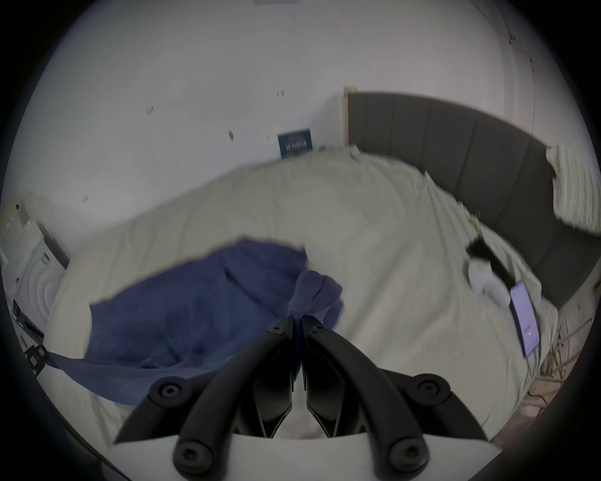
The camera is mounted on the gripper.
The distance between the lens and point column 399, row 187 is 45 cm.
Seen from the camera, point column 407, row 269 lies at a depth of 28 cm.
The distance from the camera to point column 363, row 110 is 61 cm.
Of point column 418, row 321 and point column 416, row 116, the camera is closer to point column 418, row 321.
